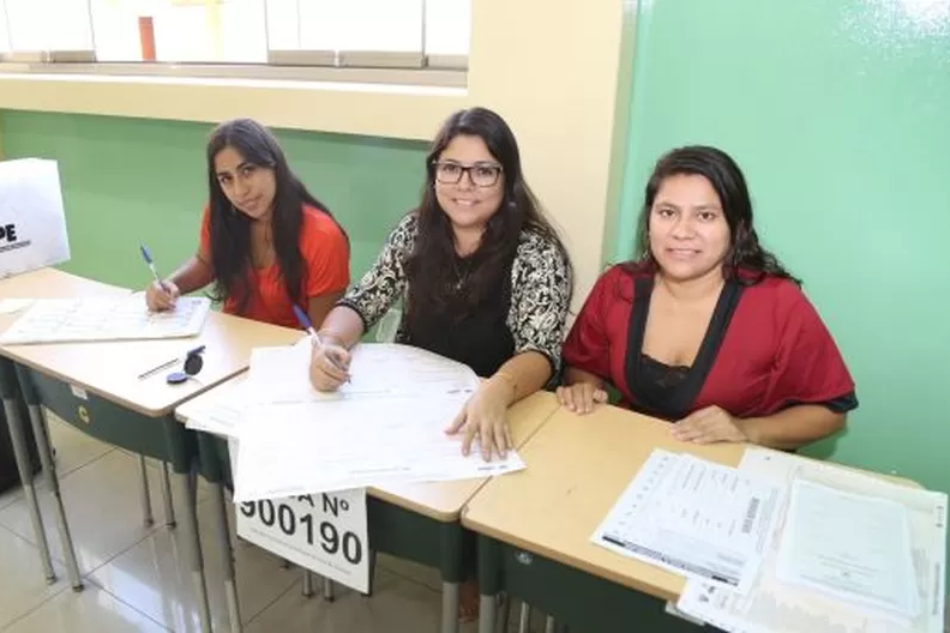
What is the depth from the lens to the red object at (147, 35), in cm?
297.9
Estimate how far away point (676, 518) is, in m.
1.084
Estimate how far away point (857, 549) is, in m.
1.021
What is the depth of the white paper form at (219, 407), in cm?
144.8
